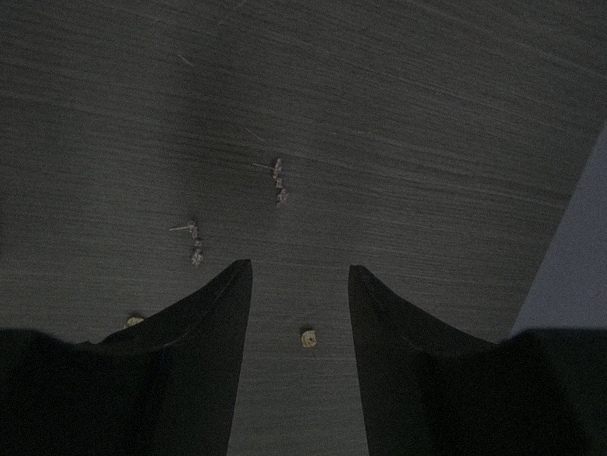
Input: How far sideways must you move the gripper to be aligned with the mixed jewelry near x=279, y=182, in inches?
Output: left: 0.5
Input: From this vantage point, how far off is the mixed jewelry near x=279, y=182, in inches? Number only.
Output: 8.1
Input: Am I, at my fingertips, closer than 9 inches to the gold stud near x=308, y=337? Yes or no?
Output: Yes
